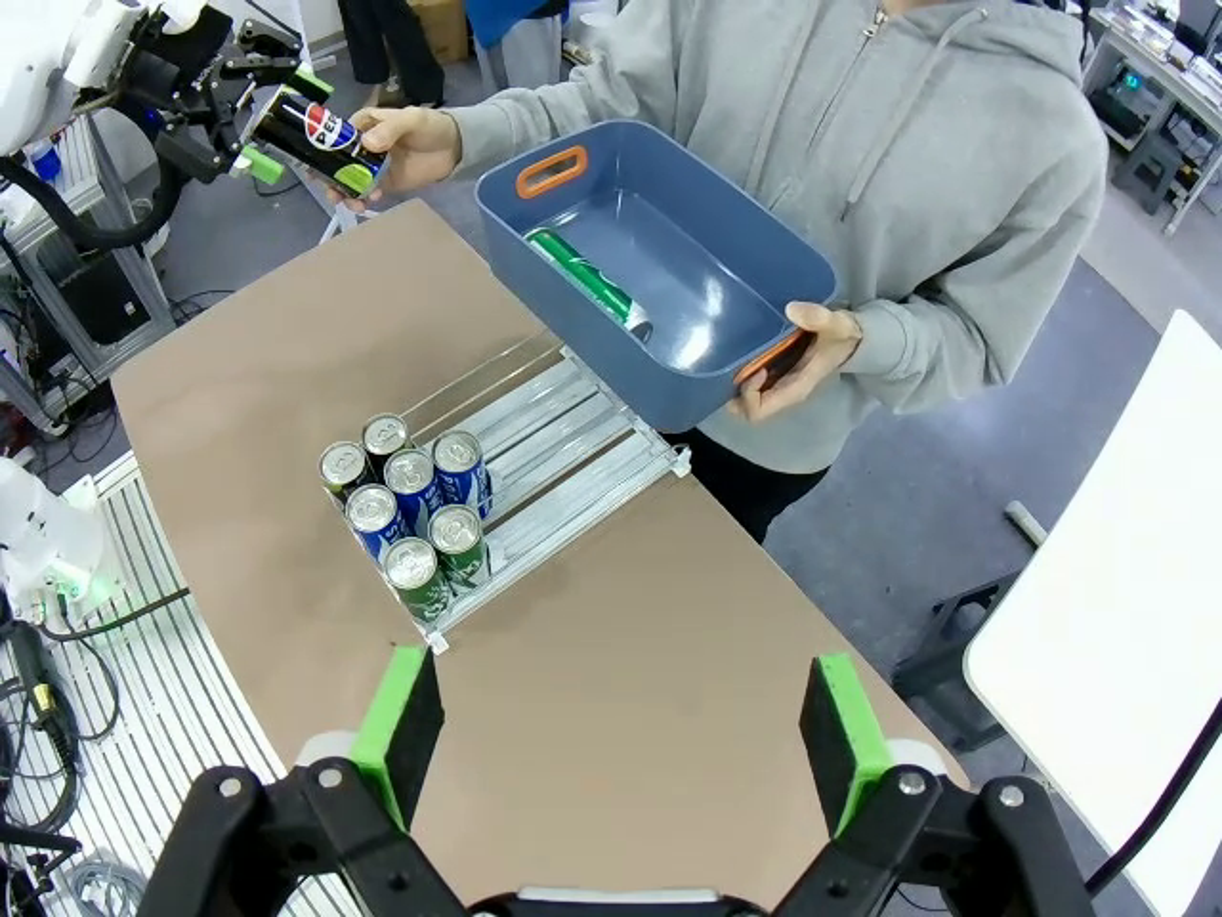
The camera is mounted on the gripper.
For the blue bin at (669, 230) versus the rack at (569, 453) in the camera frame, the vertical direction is up.
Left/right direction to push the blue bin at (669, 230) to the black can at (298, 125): left.
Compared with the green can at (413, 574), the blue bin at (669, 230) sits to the right in the photo.
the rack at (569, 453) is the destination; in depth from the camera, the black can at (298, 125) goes farther
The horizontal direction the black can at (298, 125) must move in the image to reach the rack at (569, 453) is right.
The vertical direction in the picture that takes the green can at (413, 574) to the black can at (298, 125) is up.
